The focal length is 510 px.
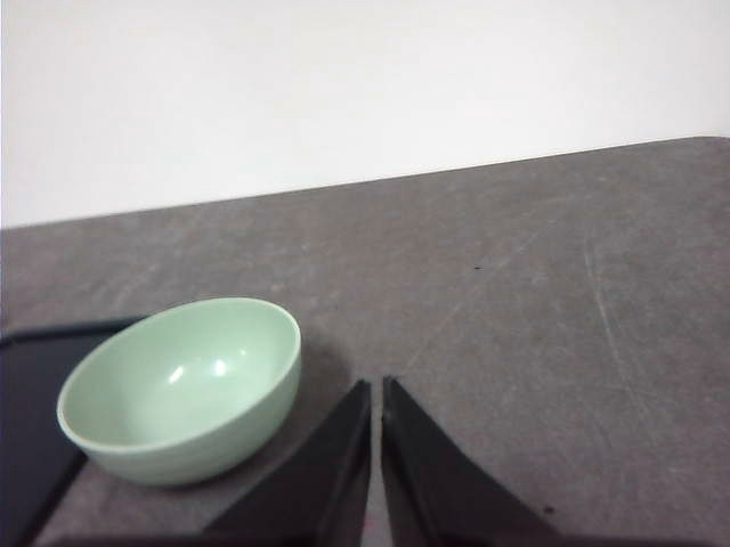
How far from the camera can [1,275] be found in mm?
606

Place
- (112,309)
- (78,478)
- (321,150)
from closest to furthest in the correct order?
(78,478), (112,309), (321,150)

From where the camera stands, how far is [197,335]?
1.196ft

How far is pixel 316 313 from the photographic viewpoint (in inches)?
17.05

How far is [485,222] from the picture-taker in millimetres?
549

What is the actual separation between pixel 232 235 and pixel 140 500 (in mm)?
373

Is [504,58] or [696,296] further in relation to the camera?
[504,58]

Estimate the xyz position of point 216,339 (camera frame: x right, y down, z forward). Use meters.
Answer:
(-0.113, 0.047, 0.366)

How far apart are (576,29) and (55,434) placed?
68.0 centimetres

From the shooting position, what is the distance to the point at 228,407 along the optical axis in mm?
347

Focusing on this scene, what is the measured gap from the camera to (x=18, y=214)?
0.76 m

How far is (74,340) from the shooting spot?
0.45 metres

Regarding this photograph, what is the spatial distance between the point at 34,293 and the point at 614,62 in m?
0.73

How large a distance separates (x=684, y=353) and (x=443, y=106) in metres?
0.46

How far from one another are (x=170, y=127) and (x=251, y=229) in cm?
20.5

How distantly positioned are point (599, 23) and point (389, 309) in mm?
475

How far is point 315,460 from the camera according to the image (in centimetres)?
8.6

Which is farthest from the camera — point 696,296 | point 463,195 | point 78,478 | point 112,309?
point 463,195

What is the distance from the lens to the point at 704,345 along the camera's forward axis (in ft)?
1.09

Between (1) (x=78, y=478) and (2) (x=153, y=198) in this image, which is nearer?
(1) (x=78, y=478)

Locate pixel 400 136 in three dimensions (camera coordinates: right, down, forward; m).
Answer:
(0.035, -0.185, 0.700)

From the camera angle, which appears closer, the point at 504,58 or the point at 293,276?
the point at 293,276

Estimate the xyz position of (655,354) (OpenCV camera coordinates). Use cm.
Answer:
(17.9, 5.3, 33.2)
